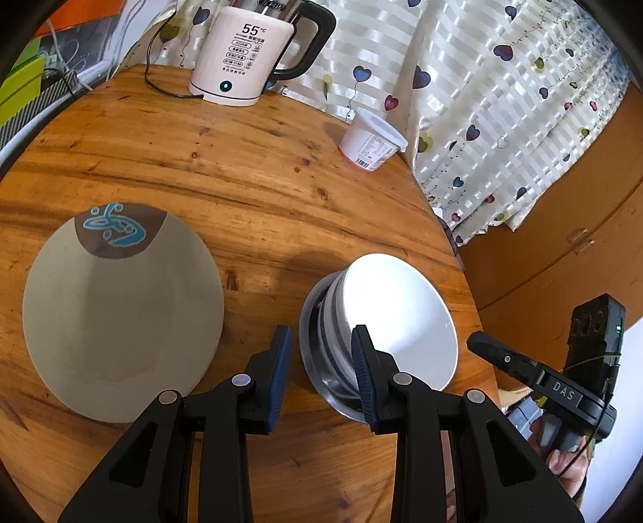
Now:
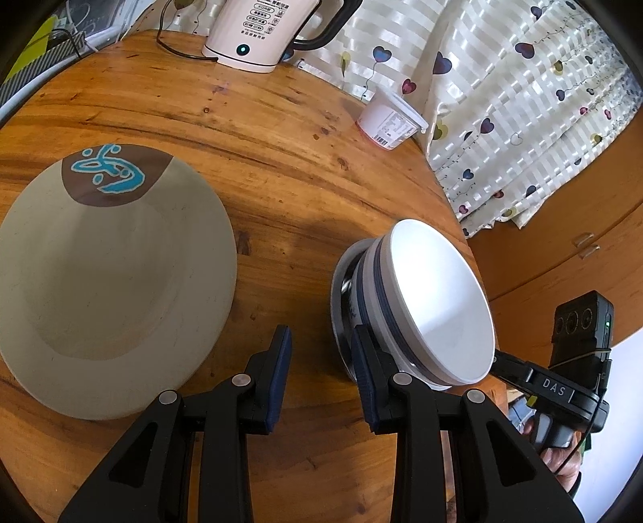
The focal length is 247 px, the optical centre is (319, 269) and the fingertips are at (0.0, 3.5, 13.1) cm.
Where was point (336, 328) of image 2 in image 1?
[305, 354]
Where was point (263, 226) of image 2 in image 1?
[248, 264]
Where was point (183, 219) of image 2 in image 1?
[179, 267]
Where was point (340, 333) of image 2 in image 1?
[308, 358]
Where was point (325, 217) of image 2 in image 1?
[304, 249]
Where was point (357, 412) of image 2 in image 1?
[336, 418]
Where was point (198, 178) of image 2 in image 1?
[189, 231]
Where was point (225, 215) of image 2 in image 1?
[213, 263]
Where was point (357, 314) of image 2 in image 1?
[321, 339]
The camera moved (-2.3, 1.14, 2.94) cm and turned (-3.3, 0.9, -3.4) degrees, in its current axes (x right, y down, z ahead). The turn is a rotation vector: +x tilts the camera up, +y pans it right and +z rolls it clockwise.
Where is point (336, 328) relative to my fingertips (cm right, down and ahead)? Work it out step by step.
Match in image 1: (305, 354)
Lens distortion: small
Without the rotation = (305, 354) rotated by (3.3, -0.9, 3.4) degrees = (297, 337)
Shift in x = 297 - 336 = -39 px
Pixels from centre = 297 - 319 = -22 px
Depth = (focal length * move right - pixels from centre * move ahead) / shift = (247 * (-2.3) - (-22) * 2.94) / (-39) = (-568.1 - (-64.68)) / (-39) = -503.42 / (-39) = 12.9 cm
Right of the camera = (x - centre x) * depth / focal length = (336 - 319) * 12.9 / 247 = 0.9 cm
Down from the camera = (y - centre y) * depth / focal length = (328 - 269) * 12.9 / 247 = 3.1 cm
Offset = (right, down, depth) - fingertips = (0.9, 3.1, 12.9) - (0.0, 3.5, 13.1) = (0.9, -0.4, -0.2) cm
Between the fingers? yes
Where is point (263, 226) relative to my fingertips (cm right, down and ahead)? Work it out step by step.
Match in image 1: (248, 264)
Lens distortion: small
Without the rotation = (248, 264) rotated by (3.3, -0.9, 3.4) degrees = (244, 245)
Shift in x = 244 - 263 = -19 px
Pixels from centre = 244 - 319 = -75 px
Depth = (focal length * move right - pixels from centre * move ahead) / shift = (247 * (-2.3) - (-75) * 2.94) / (-19) = (-568.1 - (-220.5)) / (-19) = -347.6 / (-19) = 18.3 cm
Right of the camera ~ -4.3 cm
Down from the camera ~ -3.3 cm
Offset = (right, down, depth) - fingertips = (-4.3, -3.3, 18.3) - (0.0, 3.5, 13.1) = (-4.3, -6.8, 5.2) cm
Between the fingers? no
